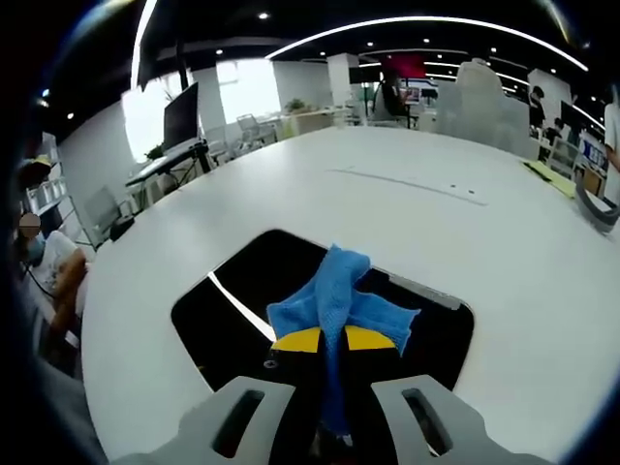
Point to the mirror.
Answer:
(252, 300)

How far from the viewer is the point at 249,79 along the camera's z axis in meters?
3.665

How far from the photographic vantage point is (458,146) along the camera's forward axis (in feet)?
1.698

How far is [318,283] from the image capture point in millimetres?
136

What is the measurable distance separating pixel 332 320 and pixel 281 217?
189 millimetres

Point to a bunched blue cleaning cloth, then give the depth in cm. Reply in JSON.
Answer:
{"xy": [339, 295], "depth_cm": 11.7}

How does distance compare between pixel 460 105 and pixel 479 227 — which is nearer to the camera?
pixel 479 227

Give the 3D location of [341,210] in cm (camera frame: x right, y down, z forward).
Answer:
(2.3, -3.6, 26.3)

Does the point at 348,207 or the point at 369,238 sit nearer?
the point at 369,238

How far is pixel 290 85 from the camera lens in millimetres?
4429

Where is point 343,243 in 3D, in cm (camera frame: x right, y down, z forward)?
(2.0, 0.5, 20.9)

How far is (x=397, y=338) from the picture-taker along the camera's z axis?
0.359 ft

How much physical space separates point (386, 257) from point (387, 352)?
11.8 cm

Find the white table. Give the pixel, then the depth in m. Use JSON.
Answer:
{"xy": [465, 232], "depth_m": 0.194}

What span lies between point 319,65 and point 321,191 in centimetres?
695.2

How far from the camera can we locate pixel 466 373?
87mm

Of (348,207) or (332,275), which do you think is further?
(348,207)

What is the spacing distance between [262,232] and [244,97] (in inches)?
206.02

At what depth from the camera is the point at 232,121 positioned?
3840 mm

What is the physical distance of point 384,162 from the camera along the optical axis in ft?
1.317
